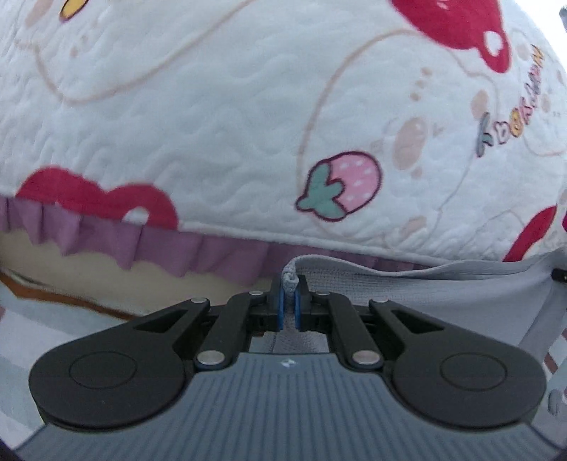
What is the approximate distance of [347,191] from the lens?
0.221 meters

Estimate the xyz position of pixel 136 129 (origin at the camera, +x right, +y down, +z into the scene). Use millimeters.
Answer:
(-112, -72, 168)

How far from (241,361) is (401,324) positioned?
50 mm

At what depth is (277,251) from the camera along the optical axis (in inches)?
9.46

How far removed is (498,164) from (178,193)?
0.336m

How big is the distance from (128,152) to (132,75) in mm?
61

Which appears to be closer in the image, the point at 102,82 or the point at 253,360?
the point at 253,360

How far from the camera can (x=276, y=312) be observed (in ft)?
0.315

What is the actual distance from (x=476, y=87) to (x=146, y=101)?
0.970 feet

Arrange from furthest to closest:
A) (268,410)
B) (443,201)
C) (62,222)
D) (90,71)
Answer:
(443,201), (62,222), (90,71), (268,410)

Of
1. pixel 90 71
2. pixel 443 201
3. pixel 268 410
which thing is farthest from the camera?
pixel 443 201

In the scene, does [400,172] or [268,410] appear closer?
[268,410]

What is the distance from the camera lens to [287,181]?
8.22 inches

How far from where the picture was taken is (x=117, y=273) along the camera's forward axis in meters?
0.228

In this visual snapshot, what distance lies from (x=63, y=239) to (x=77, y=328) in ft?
0.336

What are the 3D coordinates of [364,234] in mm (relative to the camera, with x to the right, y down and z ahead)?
(75, 9, 245)

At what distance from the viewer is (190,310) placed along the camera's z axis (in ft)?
0.282

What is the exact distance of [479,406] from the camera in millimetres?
37

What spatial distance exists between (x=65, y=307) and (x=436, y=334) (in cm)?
35.2

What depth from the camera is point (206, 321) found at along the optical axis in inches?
3.46

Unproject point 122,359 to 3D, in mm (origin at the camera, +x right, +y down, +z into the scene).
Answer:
(-44, 36, 55)

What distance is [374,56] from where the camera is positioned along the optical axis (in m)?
0.168

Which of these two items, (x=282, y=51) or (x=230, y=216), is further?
(x=230, y=216)
